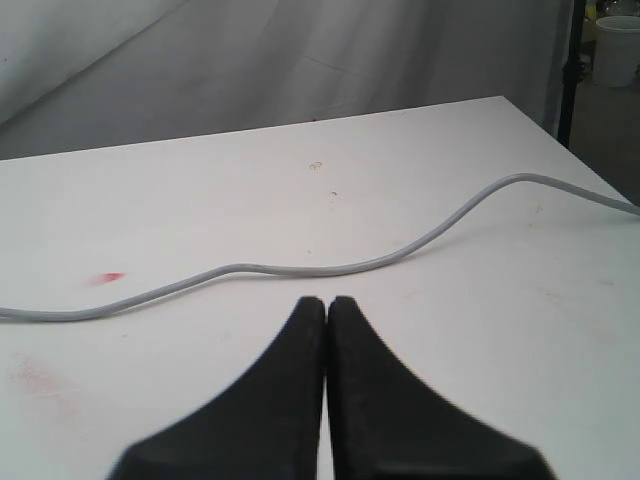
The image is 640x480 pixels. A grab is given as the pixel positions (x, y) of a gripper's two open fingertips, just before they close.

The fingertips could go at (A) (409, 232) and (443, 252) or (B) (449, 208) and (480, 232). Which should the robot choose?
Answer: B

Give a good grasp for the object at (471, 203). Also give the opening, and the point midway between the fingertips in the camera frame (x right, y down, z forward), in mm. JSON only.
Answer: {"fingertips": [[456, 204], [491, 227]], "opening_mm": 46, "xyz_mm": [141, -5, 450]}

